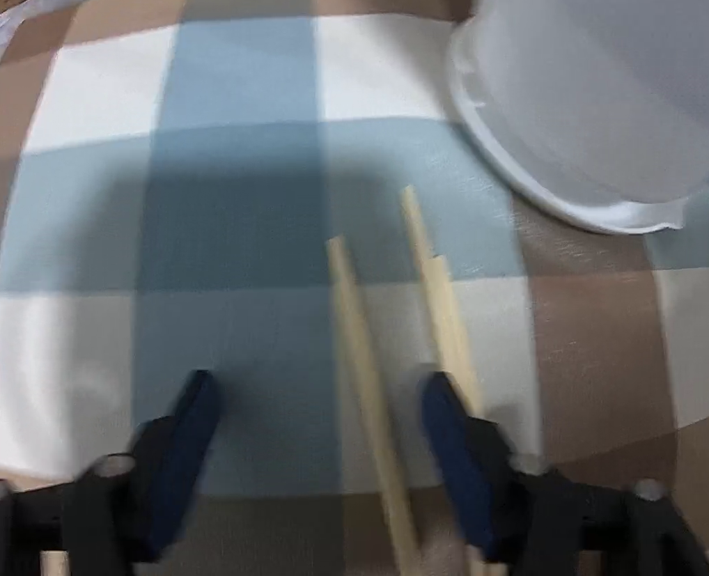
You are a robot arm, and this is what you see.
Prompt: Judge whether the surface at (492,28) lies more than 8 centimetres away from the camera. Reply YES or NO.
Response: YES

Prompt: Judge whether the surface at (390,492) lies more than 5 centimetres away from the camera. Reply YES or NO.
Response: YES

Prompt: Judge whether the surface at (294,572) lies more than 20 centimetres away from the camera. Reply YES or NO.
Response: NO

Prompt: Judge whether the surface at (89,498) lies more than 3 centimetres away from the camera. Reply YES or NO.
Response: YES

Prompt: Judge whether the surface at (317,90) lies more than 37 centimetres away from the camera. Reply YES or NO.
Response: NO

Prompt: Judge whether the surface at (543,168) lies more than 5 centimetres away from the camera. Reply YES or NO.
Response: YES

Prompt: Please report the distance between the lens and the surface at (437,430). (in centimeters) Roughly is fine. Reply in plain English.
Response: 10 centimetres, roughly.

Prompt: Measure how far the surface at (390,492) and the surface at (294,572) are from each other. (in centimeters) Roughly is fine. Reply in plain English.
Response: About 4 centimetres.

